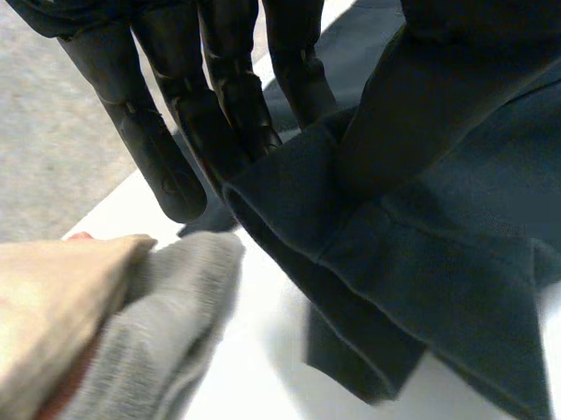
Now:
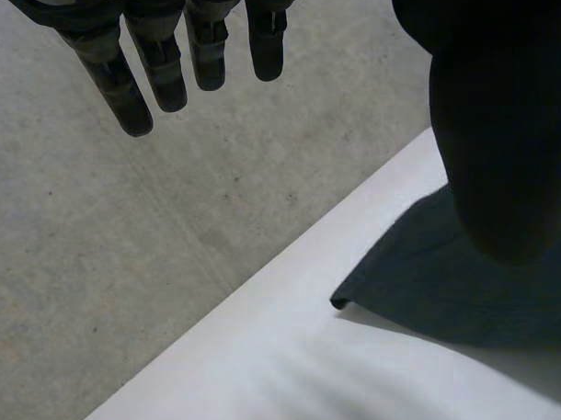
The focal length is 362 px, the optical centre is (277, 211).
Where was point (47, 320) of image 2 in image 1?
out of view
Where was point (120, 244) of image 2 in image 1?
[58, 85]
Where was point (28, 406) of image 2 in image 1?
[4, 233]
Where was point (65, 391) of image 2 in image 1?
[34, 220]
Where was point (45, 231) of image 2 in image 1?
out of view
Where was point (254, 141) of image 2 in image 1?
out of view
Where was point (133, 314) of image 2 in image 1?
[84, 153]
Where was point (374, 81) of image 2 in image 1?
out of view
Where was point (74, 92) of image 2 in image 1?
out of view
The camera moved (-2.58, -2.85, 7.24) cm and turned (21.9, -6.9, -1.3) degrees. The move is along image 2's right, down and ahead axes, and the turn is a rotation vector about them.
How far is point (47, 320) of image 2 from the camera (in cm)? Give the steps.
In image 1: out of view, so can't triangulate
Depth by eye ~ 54.8 cm
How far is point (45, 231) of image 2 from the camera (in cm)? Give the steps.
In image 1: out of view, so can't triangulate
Depth by eye ~ 55.8 cm
